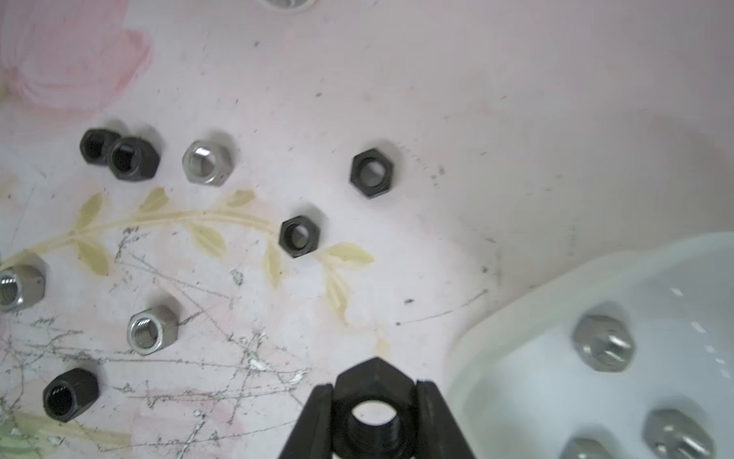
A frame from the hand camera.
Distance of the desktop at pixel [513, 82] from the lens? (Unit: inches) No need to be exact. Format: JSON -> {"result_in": 7}
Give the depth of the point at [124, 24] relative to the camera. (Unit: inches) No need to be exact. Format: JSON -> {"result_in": 8}
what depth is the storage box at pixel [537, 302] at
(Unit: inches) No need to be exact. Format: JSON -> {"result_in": 7}
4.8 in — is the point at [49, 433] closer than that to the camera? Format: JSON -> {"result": false}
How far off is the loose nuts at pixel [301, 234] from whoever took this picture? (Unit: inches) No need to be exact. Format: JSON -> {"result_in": 8}
